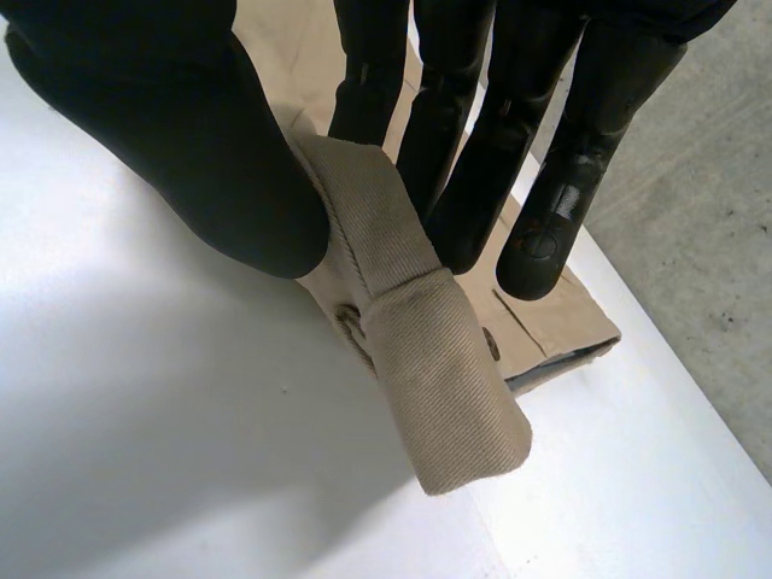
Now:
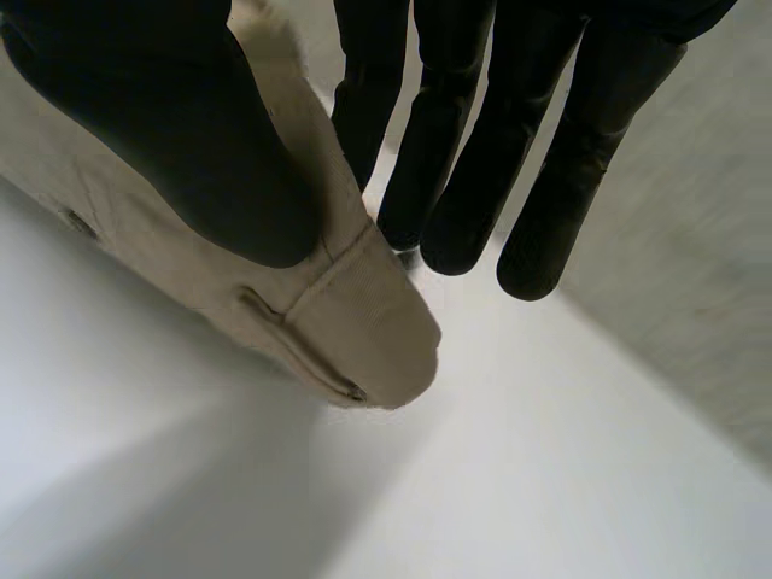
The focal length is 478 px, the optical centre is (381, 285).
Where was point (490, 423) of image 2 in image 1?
[647, 515]
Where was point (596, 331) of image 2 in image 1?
[748, 438]
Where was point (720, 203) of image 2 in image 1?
out of view
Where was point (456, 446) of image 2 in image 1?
[616, 531]
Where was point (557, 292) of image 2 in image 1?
[712, 381]
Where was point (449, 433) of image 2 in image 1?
[609, 513]
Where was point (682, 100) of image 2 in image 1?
out of view
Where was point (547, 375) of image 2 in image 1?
[700, 475]
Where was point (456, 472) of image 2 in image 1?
[616, 562]
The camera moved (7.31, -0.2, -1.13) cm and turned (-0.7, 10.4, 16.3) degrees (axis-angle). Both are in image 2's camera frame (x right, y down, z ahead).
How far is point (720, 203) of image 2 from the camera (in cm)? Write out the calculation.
Same point in image 1: out of view, so can't triangulate
Depth by eye ≈ 57.8 cm
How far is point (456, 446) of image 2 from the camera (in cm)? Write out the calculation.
Same point in image 1: (616, 531)
Lens distortion: small
Without the rotation = (616, 531) rotated by (0.7, -10.4, -16.3) degrees = (568, 447)
Parallax in x = 568 − 456 = 112 px
Pixels from centre = 568 − 381 = 187 px
Depth = (focal length × move right − pixels from centre × move ahead) ÷ parallax = (478 × 7.31 − 187 × (-1.13)) ÷ 112 = (3494.18 − (-211.31)) ÷ 112 = 3705.49 ÷ 112 = 33.1 cm
